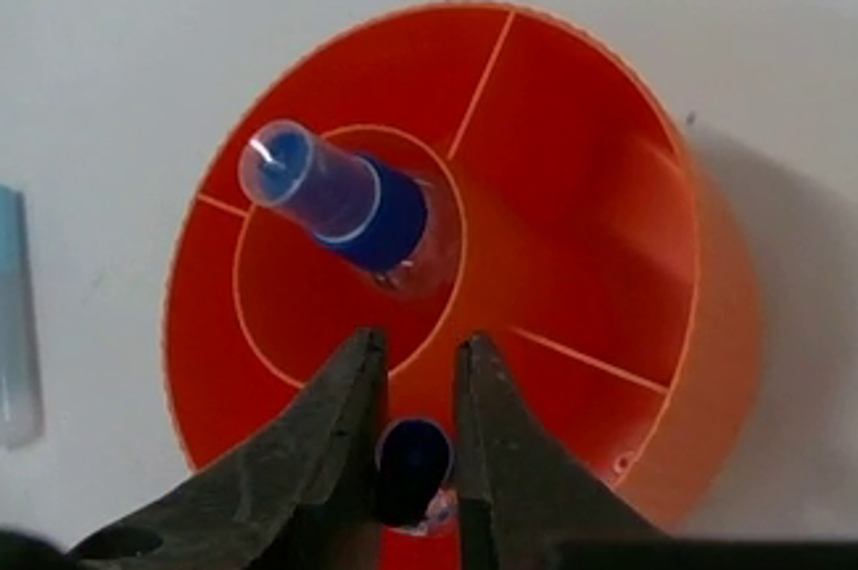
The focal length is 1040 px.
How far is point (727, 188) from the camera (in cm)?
32.0
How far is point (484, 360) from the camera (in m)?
0.13
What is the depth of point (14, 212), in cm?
45.8
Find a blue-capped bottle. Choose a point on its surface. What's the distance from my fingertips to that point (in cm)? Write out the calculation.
Where the fingertips would meet: pixel (420, 356), depth ≈ 14.9 cm
Blue-capped bottle: pixel (376, 215), depth ≈ 21.3 cm
Forward = object depth - fingertip depth = 21.3 - 14.9 = 6.4 cm
Right of the fingertips ≈ -1.2 cm
Down from the fingertips ≈ -2.1 cm
Total distance = √(forward² + right² + down²) = √(6.4² + (-1.2)² + (-2.1)²) = 6.8 cm
